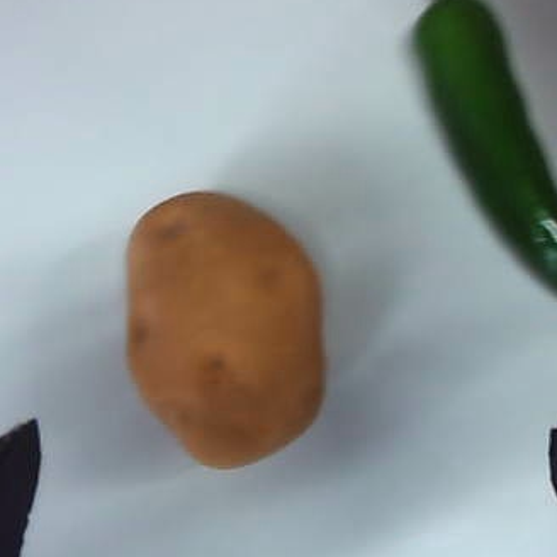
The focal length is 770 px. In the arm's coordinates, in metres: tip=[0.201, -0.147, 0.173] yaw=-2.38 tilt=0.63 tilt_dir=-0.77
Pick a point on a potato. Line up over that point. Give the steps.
Potato: at (225, 325)
Going straight down, the gripper lands at: (310, 474)
Offset right in the picture ≈ -0.022 m
Offset up in the picture ≈ 0.039 m
Picture right, in the arm's axes = (cos(yaw), sin(yaw)) = (cos(-2.38), sin(-2.38)) = (-0.724, -0.690)
Picture up, in the arm's axes = (-sin(yaw), cos(yaw)) = (0.690, -0.724)
Move = offset right × picture right + offset up × picture up = -0.022 × (-0.724, -0.690) + 0.039 × (0.690, -0.724) = (0.043, -0.013) m
New position = tip + move = (0.201, -0.147) + (0.043, -0.013) = (0.244, -0.160) m
Distance to move = √(0.043² + (-0.013)²) = 0.045 m
Lined up before the move (within 0.02 m)? 0.045 ≥ 0.02, so no
